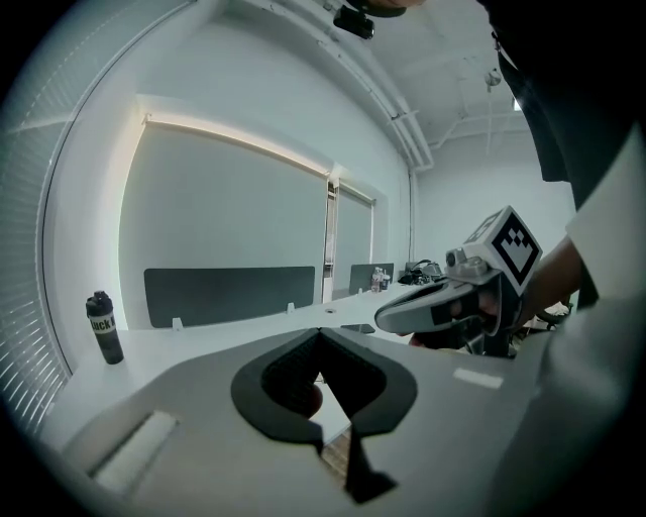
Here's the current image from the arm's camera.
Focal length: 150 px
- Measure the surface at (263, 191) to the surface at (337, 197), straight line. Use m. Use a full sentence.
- The surface at (263, 191) and the surface at (337, 197) are 0.72 m apart.
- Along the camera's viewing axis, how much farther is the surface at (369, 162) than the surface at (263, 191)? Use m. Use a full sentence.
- Relative to the camera, the surface at (369, 162) is deeper than the surface at (263, 191) by 0.61 m.
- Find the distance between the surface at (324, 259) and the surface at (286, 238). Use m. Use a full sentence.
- The Euclidean distance from the surface at (324, 259) to the surface at (286, 238) measures 0.40 m.
